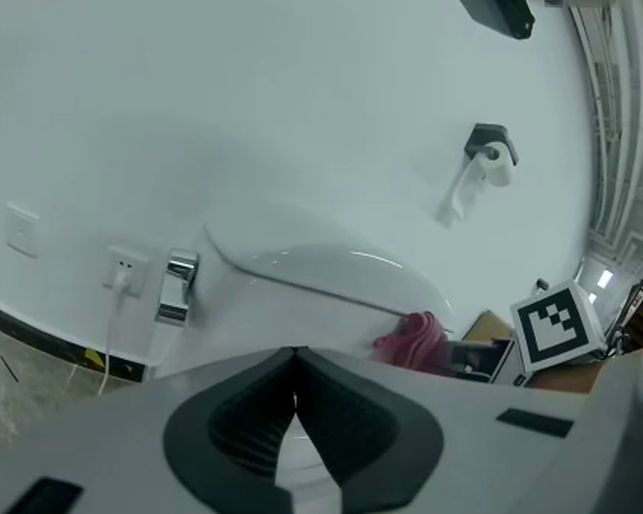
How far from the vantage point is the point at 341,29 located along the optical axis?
1.064 feet

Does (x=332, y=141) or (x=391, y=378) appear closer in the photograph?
(x=391, y=378)

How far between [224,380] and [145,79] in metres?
0.447

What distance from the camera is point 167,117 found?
28.7 centimetres

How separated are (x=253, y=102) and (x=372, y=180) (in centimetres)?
30.5

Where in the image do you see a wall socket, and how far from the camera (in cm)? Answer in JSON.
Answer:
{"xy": [129, 268], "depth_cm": 36.1}

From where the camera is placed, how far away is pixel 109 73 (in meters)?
0.207

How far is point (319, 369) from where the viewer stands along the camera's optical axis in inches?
3.62

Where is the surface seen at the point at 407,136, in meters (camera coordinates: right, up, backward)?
(0.211, 0.279, -0.491)

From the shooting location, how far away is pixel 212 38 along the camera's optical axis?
25.4 cm

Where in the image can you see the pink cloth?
(416, 340)

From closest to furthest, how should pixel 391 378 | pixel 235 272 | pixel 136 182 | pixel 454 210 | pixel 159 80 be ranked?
pixel 391 378 < pixel 235 272 < pixel 159 80 < pixel 136 182 < pixel 454 210

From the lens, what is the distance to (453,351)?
0.230 meters

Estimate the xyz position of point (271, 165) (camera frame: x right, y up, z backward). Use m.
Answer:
(-0.092, 0.172, -0.400)

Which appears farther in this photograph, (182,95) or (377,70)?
(377,70)

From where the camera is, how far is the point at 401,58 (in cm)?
39.6

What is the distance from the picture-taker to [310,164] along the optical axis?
431 millimetres

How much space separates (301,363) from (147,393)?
0.065 m

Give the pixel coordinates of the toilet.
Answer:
(309, 278)

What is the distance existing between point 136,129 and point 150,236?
199 mm
